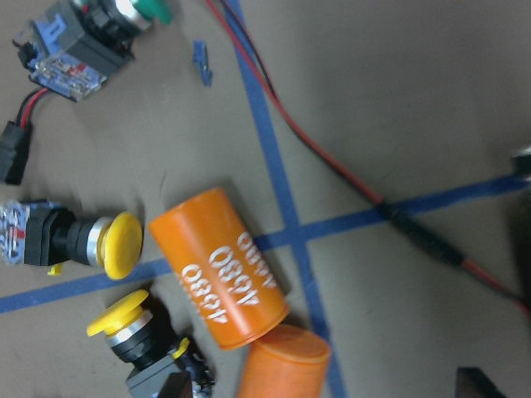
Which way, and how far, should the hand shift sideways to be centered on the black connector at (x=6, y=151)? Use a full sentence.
Centering the tool tip on the black connector at (x=6, y=151) calls for a sideways translation of 6.9 in left.
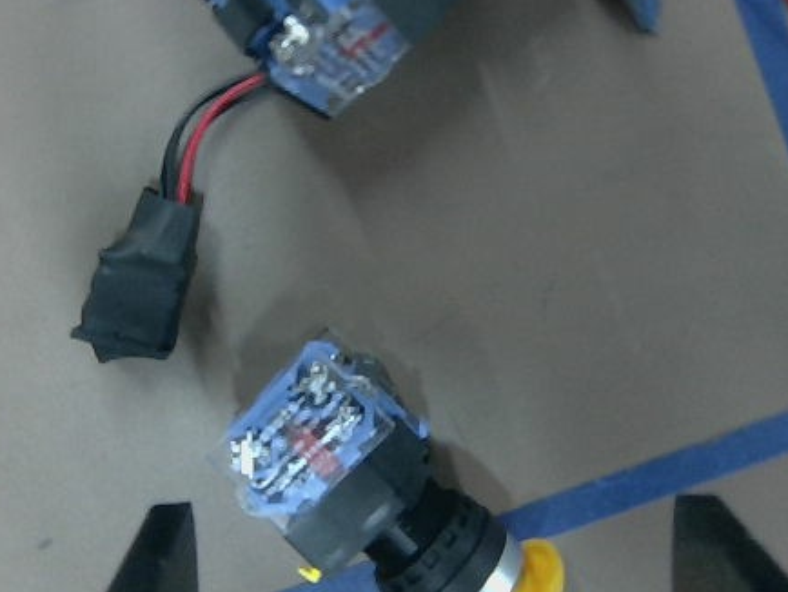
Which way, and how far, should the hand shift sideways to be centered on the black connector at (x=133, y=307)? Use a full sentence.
Centering the tool tip on the black connector at (x=133, y=307) calls for a sideways translation of 2.5 in left.
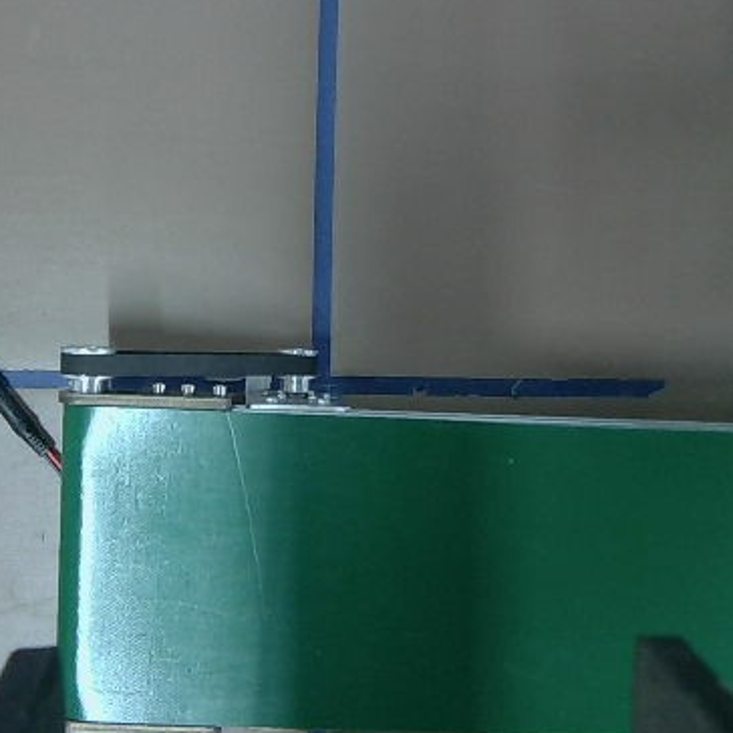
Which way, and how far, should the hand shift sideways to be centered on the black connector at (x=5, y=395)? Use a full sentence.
Centering the tool tip on the black connector at (x=5, y=395) calls for a sideways translation of 6.2 in left.
